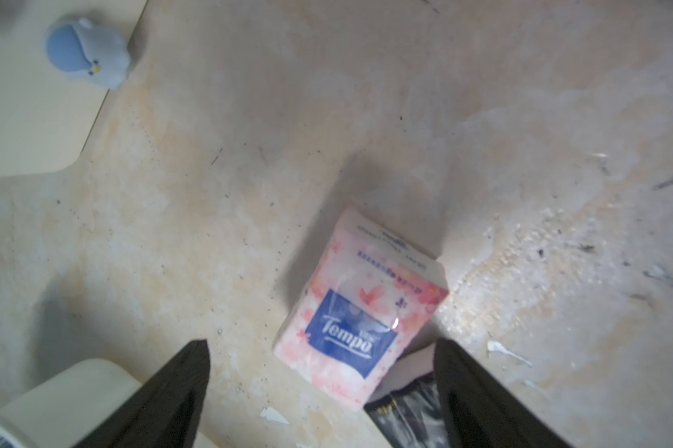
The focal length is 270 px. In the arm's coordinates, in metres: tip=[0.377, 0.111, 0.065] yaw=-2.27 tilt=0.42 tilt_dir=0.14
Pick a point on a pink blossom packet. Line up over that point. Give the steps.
Pink blossom packet: pixel (362, 313)
Spot straight below the gripper: (329, 314)
Offset right in the picture ≈ 0.014 m
Offset up in the picture ≈ 0.003 m
Picture right, in the arm's axes = (cos(yaw), sin(yaw)) = (cos(-2.27), sin(-2.27)) = (-0.644, -0.765)
Picture up, in the arm's axes = (-sin(yaw), cos(yaw)) = (0.765, -0.644)
Move = offset right × picture right + offset up × picture up = 0.014 × (-0.644, -0.765) + 0.003 × (0.765, -0.644) = (-0.007, -0.013) m
Target = tip + move = (0.377, 0.111) + (-0.007, -0.013) = (0.370, 0.098) m
Distance to move = √((-0.007)² + (-0.013)²) = 0.015 m
Already lined up (within 0.02 m)? 0.015 < 0.02, so yes
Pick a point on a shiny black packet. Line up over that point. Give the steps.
Shiny black packet: pixel (408, 417)
Spot straight below the gripper: (329, 314)
Offset right in the picture ≈ 0.036 m
Offset up in the picture ≈ -0.046 m
Picture right, in the arm's axes = (cos(yaw), sin(yaw)) = (cos(-2.27), sin(-2.27)) = (-0.644, -0.765)
Picture up, in the arm's axes = (-sin(yaw), cos(yaw)) = (0.765, -0.644)
Move = offset right × picture right + offset up × picture up = 0.036 × (-0.644, -0.765) + (-0.046) × (0.765, -0.644) = (-0.058, 0.002) m
Target = tip + move = (0.377, 0.111) + (-0.058, 0.002) = (0.319, 0.113) m
Distance to move = √((-0.058)² + 0.002²) = 0.058 m
Already lined up (within 0.02 m)? 0.058 ≥ 0.02, so no
